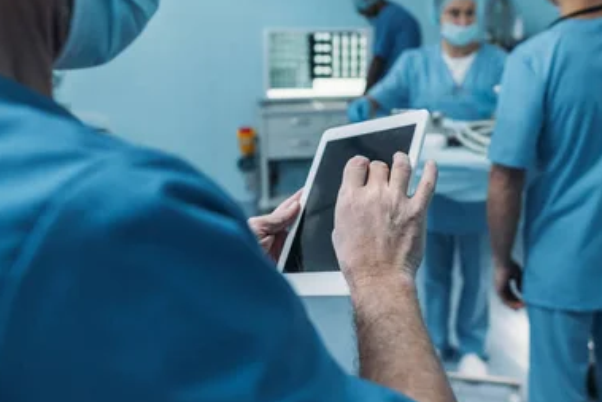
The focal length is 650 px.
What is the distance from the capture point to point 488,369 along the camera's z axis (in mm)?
2212

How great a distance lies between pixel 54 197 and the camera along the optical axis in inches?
13.8

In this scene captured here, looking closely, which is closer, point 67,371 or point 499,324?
point 67,371

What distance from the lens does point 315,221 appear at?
2.62 ft

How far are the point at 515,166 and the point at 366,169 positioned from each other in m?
0.77

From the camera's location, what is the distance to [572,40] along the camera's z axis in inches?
50.1

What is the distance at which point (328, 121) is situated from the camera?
368cm

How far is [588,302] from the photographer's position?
1.35m

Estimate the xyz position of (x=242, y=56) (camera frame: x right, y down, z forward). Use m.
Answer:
(-0.35, -0.87, 3.89)

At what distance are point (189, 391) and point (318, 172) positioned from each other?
52cm

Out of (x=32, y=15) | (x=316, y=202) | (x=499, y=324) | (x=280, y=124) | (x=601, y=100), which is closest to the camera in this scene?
(x=32, y=15)

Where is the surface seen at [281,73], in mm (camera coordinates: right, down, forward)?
(-110, -753, 3807)

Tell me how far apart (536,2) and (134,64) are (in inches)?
100

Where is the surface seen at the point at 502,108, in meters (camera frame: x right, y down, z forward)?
(0.44, -0.20, 1.38)

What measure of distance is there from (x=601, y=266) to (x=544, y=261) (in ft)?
0.39

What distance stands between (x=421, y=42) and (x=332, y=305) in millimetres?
1737

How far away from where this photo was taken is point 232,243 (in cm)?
39

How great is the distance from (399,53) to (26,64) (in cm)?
310

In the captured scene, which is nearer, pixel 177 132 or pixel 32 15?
pixel 32 15

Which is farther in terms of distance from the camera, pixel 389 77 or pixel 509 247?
pixel 389 77

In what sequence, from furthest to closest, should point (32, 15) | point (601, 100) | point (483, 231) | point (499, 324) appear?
point (499, 324) > point (483, 231) > point (601, 100) > point (32, 15)

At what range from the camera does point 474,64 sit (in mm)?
2287

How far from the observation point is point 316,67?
12.5ft
